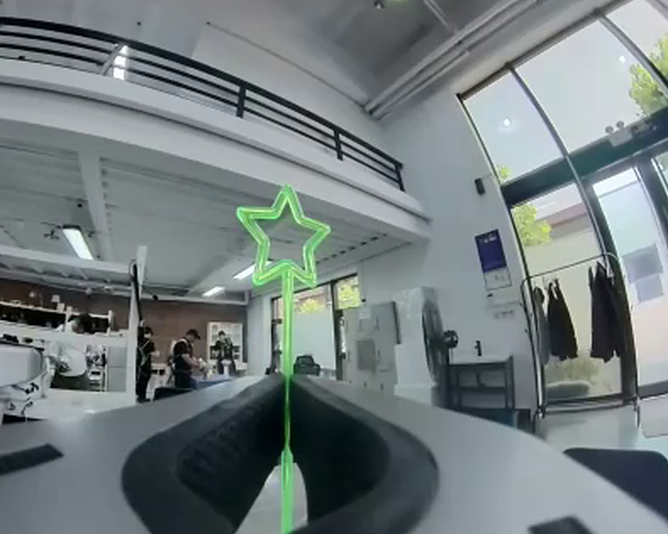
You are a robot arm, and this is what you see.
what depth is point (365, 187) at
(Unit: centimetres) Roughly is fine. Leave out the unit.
259

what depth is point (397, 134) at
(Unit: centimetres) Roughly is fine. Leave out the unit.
402

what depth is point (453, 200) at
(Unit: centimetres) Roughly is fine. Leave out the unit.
327

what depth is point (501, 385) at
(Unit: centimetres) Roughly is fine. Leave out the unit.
248

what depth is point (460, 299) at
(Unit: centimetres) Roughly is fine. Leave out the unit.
308

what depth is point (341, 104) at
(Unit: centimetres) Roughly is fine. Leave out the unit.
359

